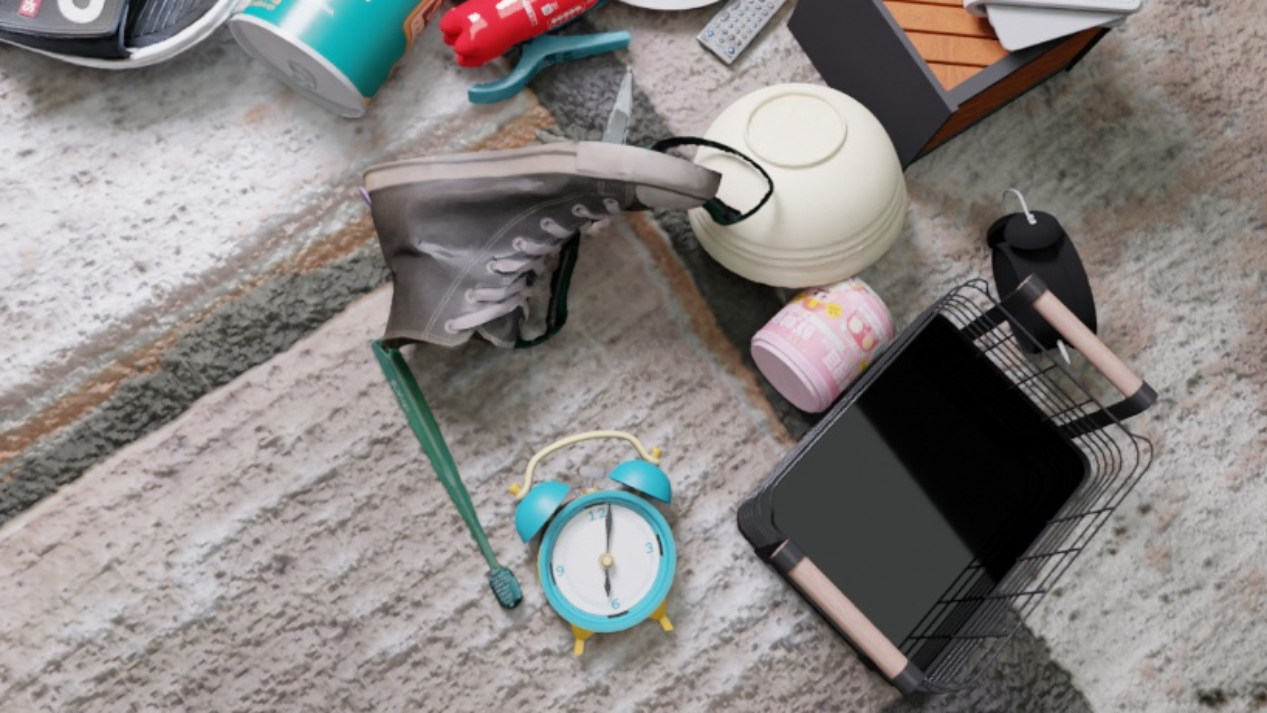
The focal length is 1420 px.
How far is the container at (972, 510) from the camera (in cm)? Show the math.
Edges: (1095, 332), (828, 620)
True span across the line of sight ~ 24.7 cm
Span in pixels = sqrt((1095 - 828)**2 + (620 - 332)**2) = 393 px
Depth = focal length * true span / span in pixels = 1420 * 24.7 / 393 = 89.2 cm
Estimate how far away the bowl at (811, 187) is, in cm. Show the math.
Edges: (688, 211), (907, 210)
True span across the line of sight ~ 14.5 cm
Span in pixels = sqrt((907 - 688)**2 + (211 - 210)**2) = 219 px
Depth = focal length * true span / span in pixels = 1420 * 14.5 / 219 = 94.0 cm
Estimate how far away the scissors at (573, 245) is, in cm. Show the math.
Edges: (630, 68), (521, 345)
True span across the line of sight ~ 19.2 cm
Span in pixels = sqrt((630 - 521)**2 + (345 - 68)**2) = 298 px
Depth = focal length * true span / span in pixels = 1420 * 19.2 / 298 = 91.5 cm
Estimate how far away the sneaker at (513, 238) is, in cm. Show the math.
Edges: (370, 216), (719, 182)
True span across the line of sight ~ 21.6 cm
Span in pixels = sqrt((719 - 370)**2 + (216 - 182)**2) = 351 px
Depth = focal length * true span / span in pixels = 1420 * 21.6 / 351 = 87.4 cm
